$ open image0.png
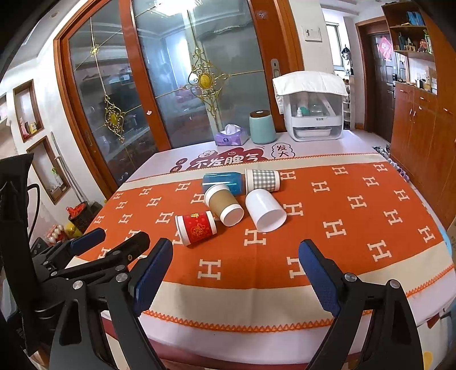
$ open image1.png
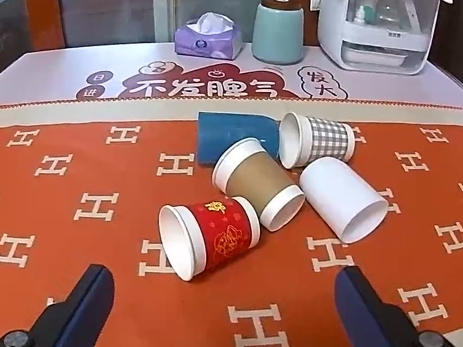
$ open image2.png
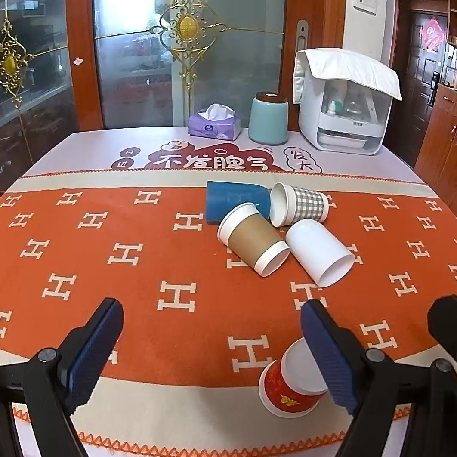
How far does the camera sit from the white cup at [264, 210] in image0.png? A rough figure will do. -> 14 in
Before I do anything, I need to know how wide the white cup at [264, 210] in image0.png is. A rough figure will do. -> 3 in
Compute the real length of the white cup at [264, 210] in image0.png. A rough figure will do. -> 4 in
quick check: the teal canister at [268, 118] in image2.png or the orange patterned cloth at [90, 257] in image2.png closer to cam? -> The orange patterned cloth
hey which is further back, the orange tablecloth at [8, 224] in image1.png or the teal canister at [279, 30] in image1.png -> The teal canister
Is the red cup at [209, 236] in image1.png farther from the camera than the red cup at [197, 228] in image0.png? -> Nope
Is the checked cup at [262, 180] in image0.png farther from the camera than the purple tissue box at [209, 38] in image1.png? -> Nope
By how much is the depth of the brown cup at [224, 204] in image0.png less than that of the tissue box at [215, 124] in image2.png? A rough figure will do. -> 13 in
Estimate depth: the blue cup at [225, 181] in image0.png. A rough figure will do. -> 19 in
